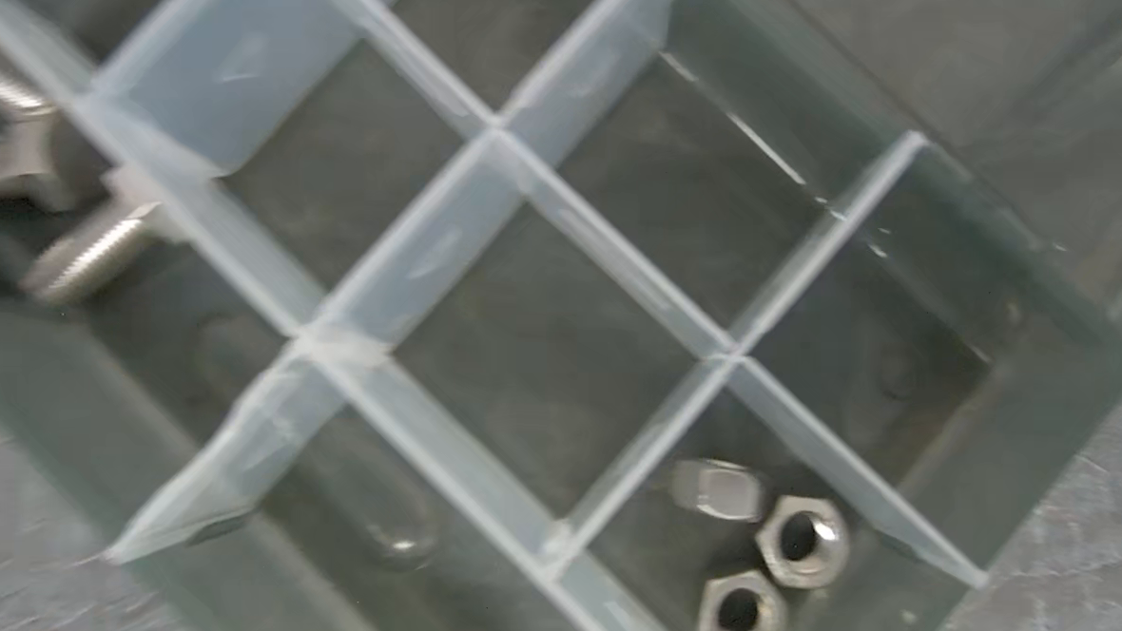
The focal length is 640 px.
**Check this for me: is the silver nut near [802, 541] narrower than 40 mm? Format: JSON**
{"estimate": true}

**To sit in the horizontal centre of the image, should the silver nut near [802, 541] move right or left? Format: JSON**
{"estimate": "left"}

